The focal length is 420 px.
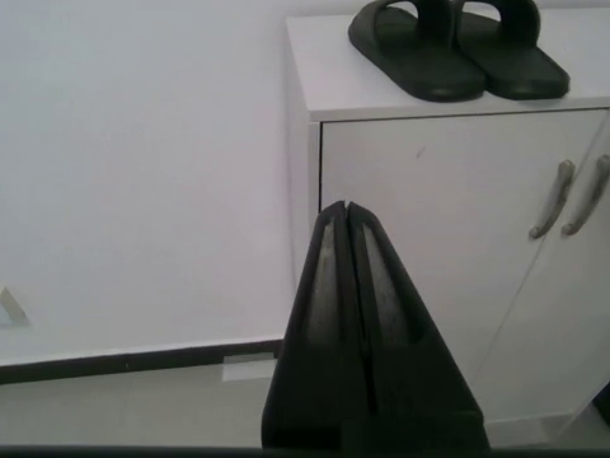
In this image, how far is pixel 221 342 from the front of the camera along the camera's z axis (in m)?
1.028

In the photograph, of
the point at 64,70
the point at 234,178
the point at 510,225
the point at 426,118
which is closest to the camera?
the point at 426,118

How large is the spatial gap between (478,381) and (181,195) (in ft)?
2.033

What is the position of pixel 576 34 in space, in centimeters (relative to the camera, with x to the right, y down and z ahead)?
(34.1, -24.4, 51.1)

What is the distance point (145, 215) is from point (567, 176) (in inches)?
26.06

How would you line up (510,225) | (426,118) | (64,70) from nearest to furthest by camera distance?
1. (426,118)
2. (510,225)
3. (64,70)

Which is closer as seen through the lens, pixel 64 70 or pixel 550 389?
pixel 64 70

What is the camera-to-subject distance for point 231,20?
58.9 centimetres

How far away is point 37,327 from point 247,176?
24.02 inches

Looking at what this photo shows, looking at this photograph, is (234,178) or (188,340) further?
(188,340)

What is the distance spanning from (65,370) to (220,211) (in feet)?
2.011

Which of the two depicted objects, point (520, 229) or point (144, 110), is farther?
point (144, 110)

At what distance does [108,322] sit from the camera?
93.2cm

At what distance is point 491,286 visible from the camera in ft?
1.753

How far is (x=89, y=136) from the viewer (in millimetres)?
659

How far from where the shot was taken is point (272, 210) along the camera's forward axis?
0.782 m

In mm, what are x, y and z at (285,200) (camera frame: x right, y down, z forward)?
(-38, -53, 769)

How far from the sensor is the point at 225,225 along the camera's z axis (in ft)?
2.611

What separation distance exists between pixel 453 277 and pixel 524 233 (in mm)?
97

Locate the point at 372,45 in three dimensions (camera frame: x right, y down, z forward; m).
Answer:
(0.068, -0.185, 0.416)

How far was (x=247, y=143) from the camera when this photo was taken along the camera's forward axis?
0.694 m

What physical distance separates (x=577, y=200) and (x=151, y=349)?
36.92 inches

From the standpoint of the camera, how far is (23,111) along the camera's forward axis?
0.624m
